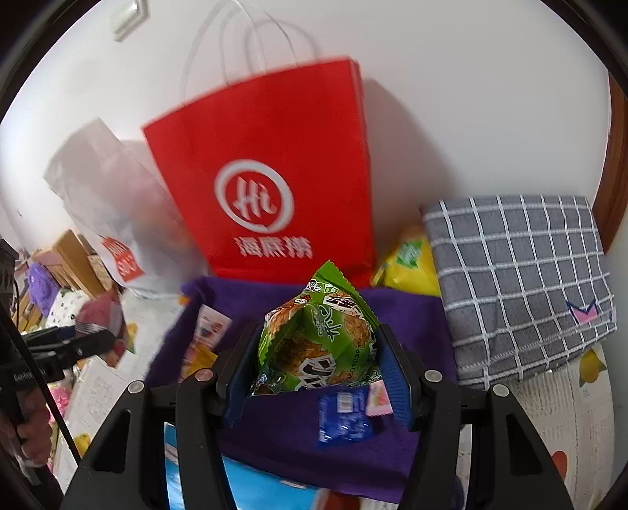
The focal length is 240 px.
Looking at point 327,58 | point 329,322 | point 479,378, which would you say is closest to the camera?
point 329,322

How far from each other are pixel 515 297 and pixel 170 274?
1.534 ft

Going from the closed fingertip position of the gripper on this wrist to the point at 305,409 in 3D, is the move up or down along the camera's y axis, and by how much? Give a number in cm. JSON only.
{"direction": "down", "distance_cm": 10.8}

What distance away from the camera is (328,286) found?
12.3 centimetres

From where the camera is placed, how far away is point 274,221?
24.3 centimetres

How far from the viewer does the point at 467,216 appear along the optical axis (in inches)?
10.12

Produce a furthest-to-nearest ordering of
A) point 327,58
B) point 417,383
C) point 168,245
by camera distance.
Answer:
point 168,245
point 327,58
point 417,383

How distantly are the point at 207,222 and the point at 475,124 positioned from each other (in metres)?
0.361

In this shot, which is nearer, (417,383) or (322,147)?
(417,383)

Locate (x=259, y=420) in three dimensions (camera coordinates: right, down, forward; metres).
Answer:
(-0.062, 0.162, 0.212)

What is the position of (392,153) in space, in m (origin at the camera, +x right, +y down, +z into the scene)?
(0.097, -0.149, 0.284)

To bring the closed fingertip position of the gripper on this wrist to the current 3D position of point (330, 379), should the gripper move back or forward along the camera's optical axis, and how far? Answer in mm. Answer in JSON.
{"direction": "back", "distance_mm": 30}

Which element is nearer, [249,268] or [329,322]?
[329,322]

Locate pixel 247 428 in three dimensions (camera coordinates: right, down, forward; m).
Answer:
(-0.075, 0.171, 0.206)

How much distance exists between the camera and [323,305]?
10.2 centimetres

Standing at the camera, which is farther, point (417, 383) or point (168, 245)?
point (168, 245)

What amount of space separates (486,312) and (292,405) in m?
0.225

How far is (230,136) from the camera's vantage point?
7.12 inches

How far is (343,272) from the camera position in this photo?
0.917ft

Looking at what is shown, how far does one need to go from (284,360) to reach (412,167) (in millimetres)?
296

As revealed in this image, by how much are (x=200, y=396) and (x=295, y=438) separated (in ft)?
0.606

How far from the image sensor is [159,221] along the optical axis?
0.284m

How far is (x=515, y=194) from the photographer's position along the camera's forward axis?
0.791 feet

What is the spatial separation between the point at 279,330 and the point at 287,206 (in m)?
0.158

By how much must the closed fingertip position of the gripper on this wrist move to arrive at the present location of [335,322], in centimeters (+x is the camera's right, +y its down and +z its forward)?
(0.6, -1.3, -3.1)

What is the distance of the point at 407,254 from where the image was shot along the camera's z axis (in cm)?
28.0

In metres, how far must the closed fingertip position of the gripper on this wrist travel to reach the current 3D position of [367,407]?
0.120
